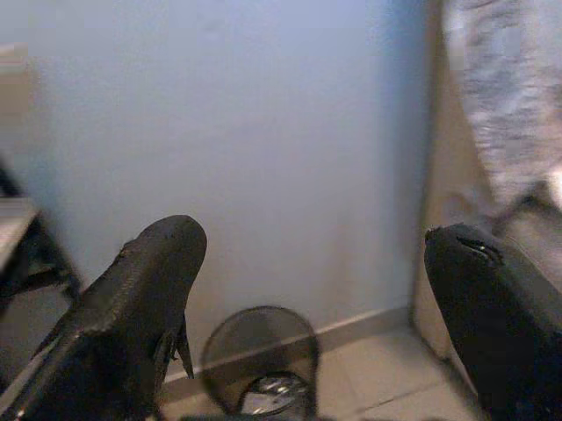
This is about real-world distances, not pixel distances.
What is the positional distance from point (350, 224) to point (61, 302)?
23.33 inches

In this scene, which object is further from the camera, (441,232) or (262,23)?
(262,23)

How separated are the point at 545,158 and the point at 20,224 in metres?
0.809

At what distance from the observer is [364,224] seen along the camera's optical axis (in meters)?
0.827

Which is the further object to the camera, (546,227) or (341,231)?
(341,231)

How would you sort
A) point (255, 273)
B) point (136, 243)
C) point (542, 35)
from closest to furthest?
point (136, 243) < point (542, 35) < point (255, 273)

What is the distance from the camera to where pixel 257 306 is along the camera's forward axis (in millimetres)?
854

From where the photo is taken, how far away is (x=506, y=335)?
2.70 inches

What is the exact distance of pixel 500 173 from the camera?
0.561 metres

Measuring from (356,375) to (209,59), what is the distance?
0.769 metres

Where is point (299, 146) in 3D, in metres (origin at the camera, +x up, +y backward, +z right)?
(0.130, -0.708, 0.032)

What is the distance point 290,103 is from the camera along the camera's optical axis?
2.171 feet

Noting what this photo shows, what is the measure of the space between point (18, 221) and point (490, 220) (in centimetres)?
76.3

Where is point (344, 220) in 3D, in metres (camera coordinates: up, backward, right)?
(-0.017, -0.812, 0.136)

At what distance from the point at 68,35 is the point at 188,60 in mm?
172

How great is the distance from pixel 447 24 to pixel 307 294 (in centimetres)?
61.0

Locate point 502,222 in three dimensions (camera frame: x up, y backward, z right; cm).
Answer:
(-1.6, -63.3, 38.4)

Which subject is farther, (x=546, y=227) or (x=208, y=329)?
(x=208, y=329)

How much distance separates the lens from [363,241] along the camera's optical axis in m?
0.843

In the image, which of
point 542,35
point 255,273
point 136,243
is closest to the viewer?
point 136,243

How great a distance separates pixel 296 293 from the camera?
0.860m

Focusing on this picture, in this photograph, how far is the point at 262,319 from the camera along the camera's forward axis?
0.870 metres

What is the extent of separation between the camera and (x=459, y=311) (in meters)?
0.084
